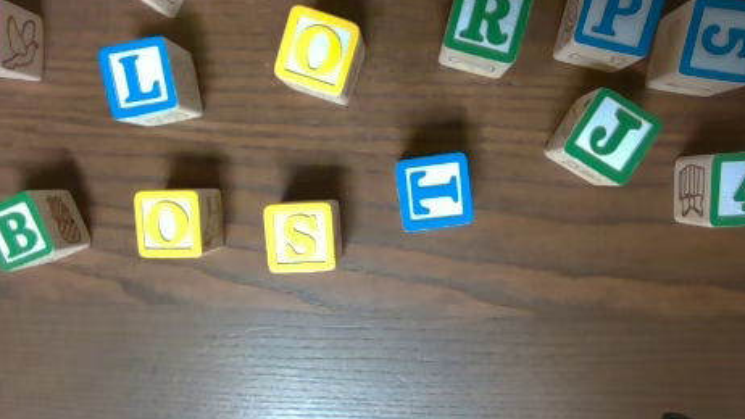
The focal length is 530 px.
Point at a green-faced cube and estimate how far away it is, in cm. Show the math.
Pixel: (731, 186)
Endpoints: (731, 153), (731, 226)
Size in pixels = 226 - 153 = 73 px
Physical size: about 3.0 cm
Depth = focal length * physical size / size in pixels = 530 * 3.0 / 73 = 21.8 cm
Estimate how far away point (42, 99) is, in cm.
25.6
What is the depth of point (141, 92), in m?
0.22
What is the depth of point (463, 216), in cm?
22.3
